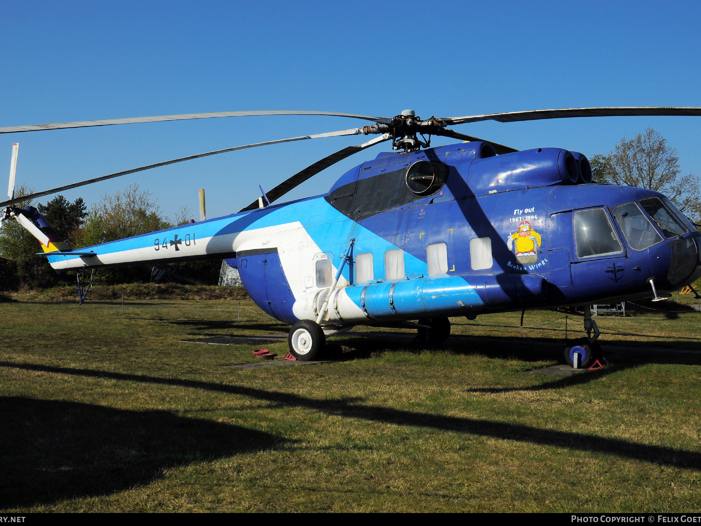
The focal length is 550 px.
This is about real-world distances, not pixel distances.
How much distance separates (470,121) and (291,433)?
25.4 ft

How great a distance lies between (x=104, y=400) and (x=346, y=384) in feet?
13.8

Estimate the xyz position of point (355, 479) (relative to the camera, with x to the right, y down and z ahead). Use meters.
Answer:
(0.05, 2.14, 5.47)

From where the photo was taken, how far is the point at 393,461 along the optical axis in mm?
5986

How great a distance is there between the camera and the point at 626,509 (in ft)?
15.7

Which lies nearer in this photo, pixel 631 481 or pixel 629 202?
pixel 631 481

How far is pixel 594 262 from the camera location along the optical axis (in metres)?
10.9

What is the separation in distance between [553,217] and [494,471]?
6.92m

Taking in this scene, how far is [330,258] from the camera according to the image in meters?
14.3

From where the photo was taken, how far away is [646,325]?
24.9 m

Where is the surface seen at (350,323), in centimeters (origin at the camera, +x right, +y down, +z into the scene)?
(-1, 152, 1381)

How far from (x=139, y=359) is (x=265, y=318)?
15.2 m

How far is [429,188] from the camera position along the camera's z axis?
13077mm

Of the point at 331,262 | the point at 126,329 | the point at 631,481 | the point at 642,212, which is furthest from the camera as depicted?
the point at 126,329

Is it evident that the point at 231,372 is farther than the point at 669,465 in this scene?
Yes

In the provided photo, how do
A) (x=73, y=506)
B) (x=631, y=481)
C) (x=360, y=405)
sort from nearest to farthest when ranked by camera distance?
(x=73, y=506) → (x=631, y=481) → (x=360, y=405)

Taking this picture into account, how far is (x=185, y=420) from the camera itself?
291 inches

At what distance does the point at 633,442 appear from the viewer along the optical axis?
6.83 m

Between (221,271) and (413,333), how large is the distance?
3949 centimetres

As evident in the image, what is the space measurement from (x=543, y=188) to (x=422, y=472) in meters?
7.87

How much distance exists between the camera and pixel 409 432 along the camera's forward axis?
712 cm

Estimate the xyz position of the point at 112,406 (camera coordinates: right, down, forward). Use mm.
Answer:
(-3577, 2144, 8215)

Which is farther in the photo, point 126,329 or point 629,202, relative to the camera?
point 126,329
